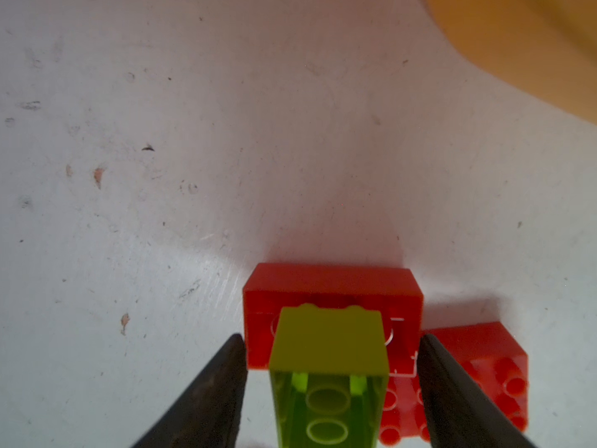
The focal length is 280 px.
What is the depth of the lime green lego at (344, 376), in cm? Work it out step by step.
True size ≈ 3.2 cm
Edges: (270, 376), (388, 376)
Apparent size = 388 - 270 = 118 px
Depth = focal length * true size / apparent size = 280 * 3.2 / 118 = 7.6 cm
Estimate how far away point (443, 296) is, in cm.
12.4
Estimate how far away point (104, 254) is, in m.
0.123
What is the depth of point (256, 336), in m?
0.103
